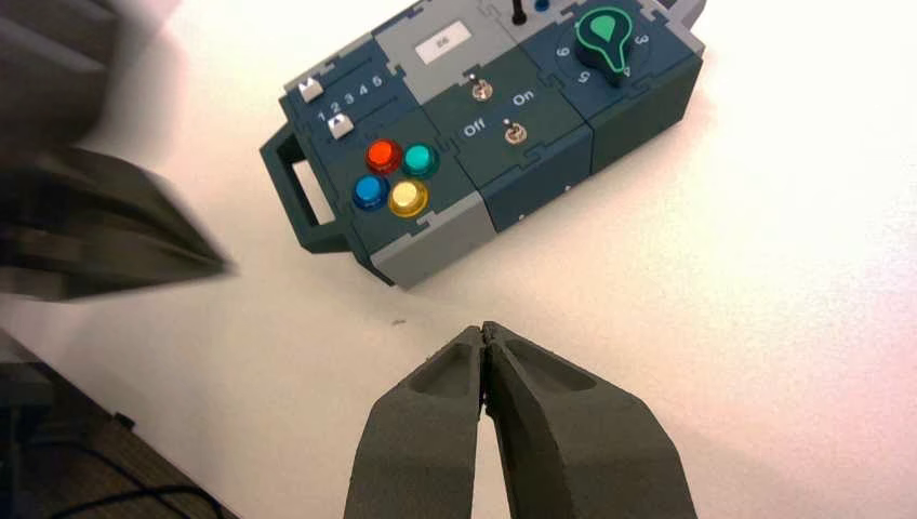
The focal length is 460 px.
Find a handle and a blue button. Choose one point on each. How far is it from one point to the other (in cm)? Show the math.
Handle: pixel (319, 237), depth ≈ 38.5 cm
Blue button: pixel (371, 189), depth ≈ 37.3 cm
Offset in the image plane ≈ 6.0 cm
Depth offset = 38.5 - 37.3 = 1.2 cm
Distance = √(offset in the image plane² + depth offset²) = √(6.0² + 1.2²) = 6.1 cm
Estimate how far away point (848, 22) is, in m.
0.428
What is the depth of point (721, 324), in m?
0.372
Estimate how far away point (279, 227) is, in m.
0.506
